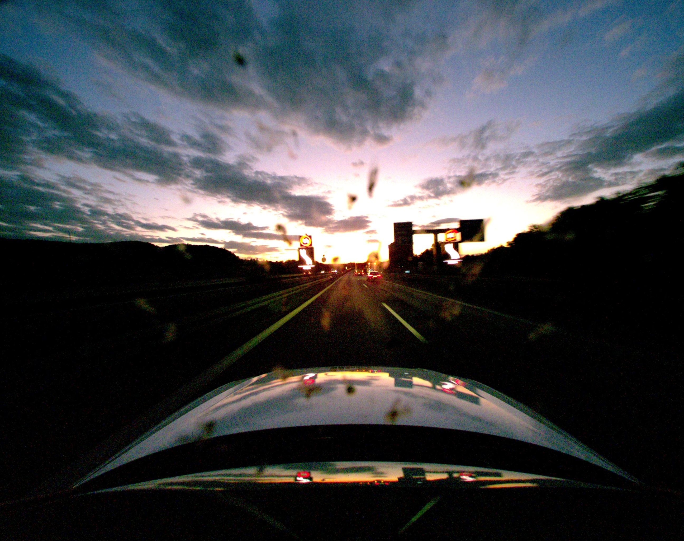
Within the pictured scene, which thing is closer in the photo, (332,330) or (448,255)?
(332,330)

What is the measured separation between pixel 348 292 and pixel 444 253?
1444cm

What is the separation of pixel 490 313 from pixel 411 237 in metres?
31.5

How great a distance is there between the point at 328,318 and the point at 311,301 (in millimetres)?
5307

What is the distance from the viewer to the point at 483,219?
128ft

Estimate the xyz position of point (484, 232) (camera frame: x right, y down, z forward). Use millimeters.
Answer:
(20928, -5566, 39037)

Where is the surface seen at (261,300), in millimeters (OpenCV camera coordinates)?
(-2894, 1043, 8671)

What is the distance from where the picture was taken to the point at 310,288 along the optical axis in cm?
1983

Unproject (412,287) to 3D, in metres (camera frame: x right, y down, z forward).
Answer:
(5.81, 1.62, 22.64)

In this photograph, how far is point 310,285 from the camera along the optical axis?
19130mm

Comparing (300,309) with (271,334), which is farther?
(300,309)

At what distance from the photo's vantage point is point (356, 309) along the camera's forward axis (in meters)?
10.2

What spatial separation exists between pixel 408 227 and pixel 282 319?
3403 centimetres

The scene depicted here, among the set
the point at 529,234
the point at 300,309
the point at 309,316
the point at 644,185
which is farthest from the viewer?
the point at 529,234

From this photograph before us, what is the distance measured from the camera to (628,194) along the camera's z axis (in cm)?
3435

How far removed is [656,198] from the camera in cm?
2541

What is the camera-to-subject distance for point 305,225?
28.4 m

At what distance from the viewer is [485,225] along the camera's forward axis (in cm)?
3904

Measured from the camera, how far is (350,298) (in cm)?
1430

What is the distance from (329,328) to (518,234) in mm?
80730

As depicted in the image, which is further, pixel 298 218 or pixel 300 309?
pixel 298 218

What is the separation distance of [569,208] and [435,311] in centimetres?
5266

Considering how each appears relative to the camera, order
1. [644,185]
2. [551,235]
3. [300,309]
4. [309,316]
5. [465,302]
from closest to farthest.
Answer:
[309,316] < [300,309] < [465,302] < [644,185] < [551,235]
